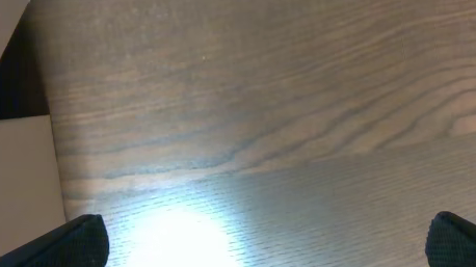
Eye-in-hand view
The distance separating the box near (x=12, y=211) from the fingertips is 10.3 inches.
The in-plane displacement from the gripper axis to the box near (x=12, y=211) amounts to 7.8 inches to the left and 4.2 inches down.
